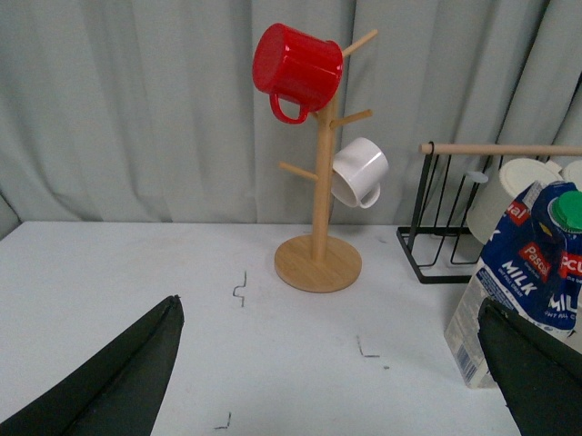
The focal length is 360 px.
[INFO] the whole wooden mug tree seen at <318, 182> forward offset from the fingertips along the gripper's pointing direction: 33.9 cm
